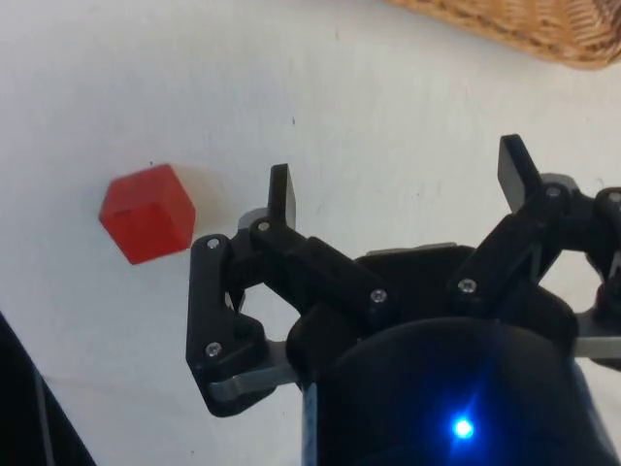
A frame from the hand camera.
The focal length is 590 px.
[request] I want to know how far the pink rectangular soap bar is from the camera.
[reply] not in frame
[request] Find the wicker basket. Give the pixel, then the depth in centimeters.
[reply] (x=543, y=34), 34.9 centimeters
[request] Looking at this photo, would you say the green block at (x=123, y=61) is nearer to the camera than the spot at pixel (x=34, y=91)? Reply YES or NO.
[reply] green block not found
